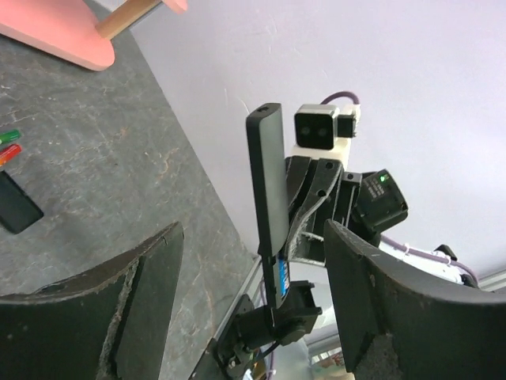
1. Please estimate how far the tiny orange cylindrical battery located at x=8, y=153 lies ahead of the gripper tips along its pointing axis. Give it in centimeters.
14 centimeters
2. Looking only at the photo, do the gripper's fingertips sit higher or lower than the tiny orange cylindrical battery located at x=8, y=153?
lower
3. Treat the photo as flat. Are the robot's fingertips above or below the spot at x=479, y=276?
above
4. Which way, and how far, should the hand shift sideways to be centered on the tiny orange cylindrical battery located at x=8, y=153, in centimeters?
left 24 centimeters
